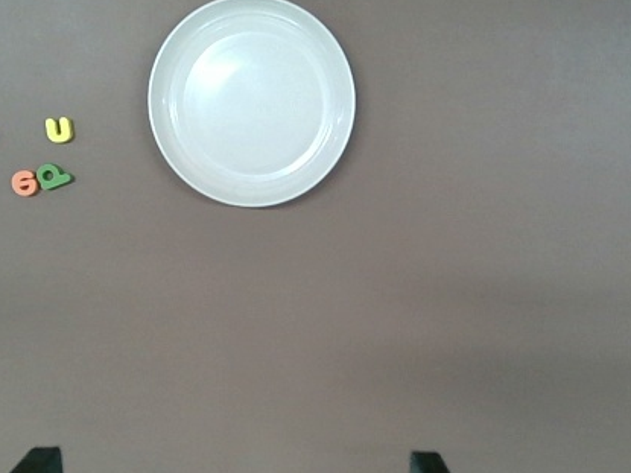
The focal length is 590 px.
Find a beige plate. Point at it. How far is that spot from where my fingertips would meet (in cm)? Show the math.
Where the fingertips would meet: pixel (241, 464), depth ≈ 16.4 cm
Beige plate: pixel (251, 99), depth ≈ 58.2 cm
Ahead = object depth - fingertip depth = 58.2 - 16.4 = 41.8 cm
Right of the fingertips ≈ -1.8 cm
Down from the fingertips ≈ -20.9 cm
Total distance = √(ahead² + right² + down²) = √(41.8² + (-1.8)² + (-20.9)²) = 46.8 cm
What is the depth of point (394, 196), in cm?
60.2
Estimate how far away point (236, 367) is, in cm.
64.4
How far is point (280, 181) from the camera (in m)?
0.591
